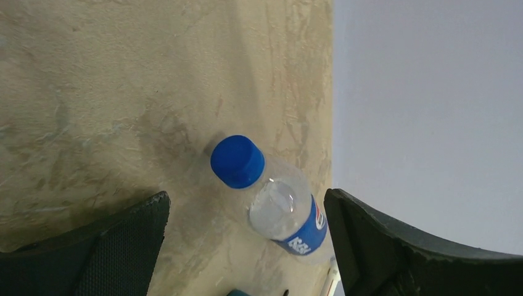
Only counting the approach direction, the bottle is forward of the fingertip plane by 19 millimeters.
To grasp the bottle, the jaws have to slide right.
